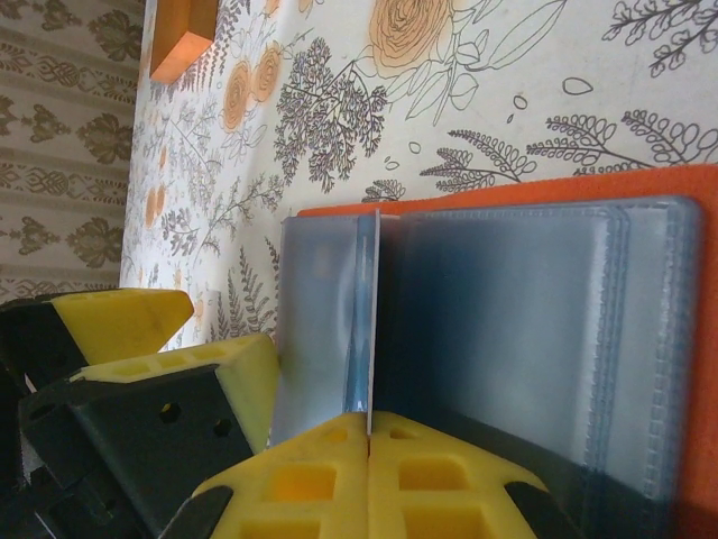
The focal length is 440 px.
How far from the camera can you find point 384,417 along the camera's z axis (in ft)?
0.285

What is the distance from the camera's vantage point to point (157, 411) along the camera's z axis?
0.387ft

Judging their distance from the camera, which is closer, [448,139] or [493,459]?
[493,459]

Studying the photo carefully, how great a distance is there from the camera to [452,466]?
7.1 cm

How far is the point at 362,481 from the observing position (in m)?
0.065

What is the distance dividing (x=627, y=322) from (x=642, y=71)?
4.8 centimetres

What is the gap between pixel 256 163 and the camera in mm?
221

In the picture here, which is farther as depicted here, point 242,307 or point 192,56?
point 192,56

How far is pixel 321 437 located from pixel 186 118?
12.62 inches

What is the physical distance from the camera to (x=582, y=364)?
0.073 m

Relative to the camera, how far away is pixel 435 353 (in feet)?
0.336

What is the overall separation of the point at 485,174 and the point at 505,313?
3.8 cm

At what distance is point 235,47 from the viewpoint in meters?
0.261

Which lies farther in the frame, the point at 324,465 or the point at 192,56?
the point at 192,56

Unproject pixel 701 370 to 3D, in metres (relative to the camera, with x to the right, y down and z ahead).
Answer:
(0.048, 0.014, 0.061)

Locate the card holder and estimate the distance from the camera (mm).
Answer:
(527, 190), 92 mm

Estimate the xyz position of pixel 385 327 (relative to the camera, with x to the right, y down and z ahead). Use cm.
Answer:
(0.6, 1.6, 12.1)

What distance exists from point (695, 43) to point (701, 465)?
0.068 metres
